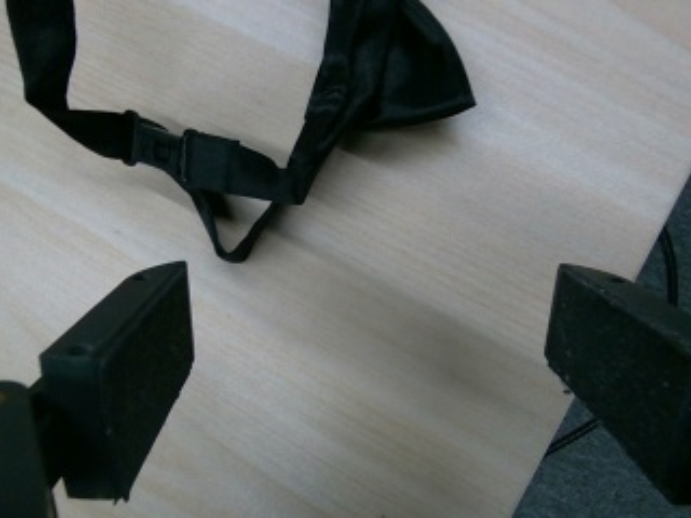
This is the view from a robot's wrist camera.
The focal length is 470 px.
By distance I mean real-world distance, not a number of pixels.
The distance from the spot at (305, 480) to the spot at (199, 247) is 80 mm.
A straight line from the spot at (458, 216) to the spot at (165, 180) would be 95 mm long.
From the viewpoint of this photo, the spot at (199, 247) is 150 mm away.
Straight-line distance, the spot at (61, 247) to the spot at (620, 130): 181 mm.
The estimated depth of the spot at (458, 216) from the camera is 143 mm.
